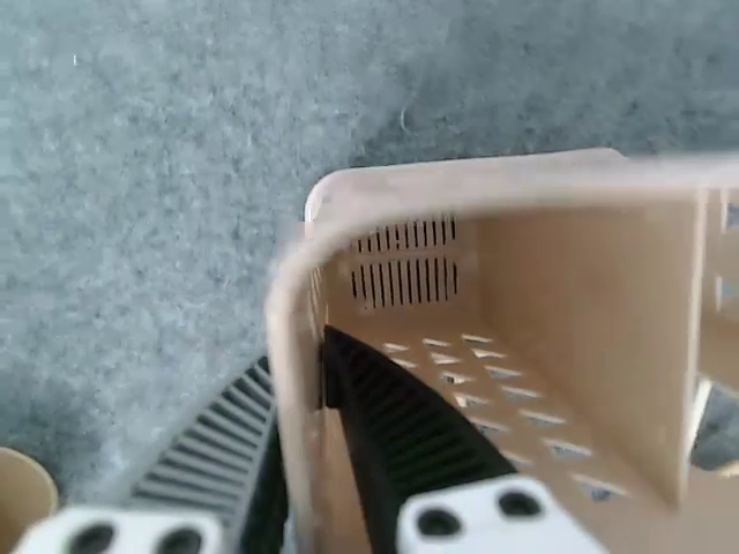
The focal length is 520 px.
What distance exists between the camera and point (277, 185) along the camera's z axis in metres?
0.21

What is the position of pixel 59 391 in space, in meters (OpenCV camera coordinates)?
(-0.131, 0.051, 0.231)

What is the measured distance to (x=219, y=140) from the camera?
0.21 metres

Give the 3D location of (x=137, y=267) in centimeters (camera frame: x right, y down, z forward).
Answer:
(-9.2, -0.3, 21.9)

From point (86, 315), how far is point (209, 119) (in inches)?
3.88

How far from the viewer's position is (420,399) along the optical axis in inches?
4.03

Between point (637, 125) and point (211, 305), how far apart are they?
18.7 centimetres

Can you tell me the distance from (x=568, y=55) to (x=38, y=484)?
0.904ft

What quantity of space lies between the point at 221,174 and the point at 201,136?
0.053ft

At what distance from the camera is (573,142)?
0.21m

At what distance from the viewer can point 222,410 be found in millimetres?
100

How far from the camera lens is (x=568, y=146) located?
0.21 metres

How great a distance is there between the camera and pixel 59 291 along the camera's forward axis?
220mm

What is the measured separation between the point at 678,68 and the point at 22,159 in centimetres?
25.6

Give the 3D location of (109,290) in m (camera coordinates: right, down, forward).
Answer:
(-0.105, 0.007, 0.221)

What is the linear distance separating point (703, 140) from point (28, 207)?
0.884ft

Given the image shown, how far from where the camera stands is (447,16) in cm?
19.8

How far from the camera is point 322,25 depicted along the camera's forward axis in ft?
0.66
